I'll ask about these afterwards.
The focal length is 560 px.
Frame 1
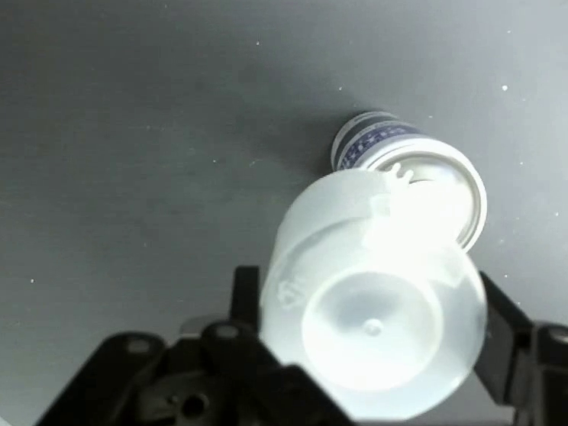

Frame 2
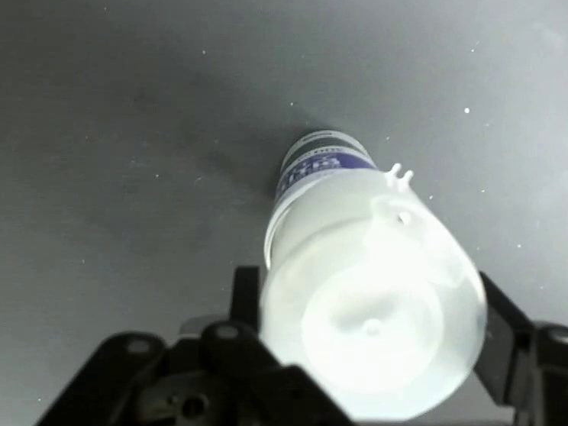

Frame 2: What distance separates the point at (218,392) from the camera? 11.4 cm
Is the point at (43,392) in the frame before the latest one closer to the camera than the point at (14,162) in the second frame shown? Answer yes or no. No
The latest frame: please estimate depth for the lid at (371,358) 14.6 cm
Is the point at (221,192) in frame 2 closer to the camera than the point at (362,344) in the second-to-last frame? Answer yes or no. No
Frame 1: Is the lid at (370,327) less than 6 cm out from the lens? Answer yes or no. No
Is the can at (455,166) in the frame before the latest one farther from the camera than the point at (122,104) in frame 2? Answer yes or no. No
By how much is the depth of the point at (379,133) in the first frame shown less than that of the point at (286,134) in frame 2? 9.0 cm
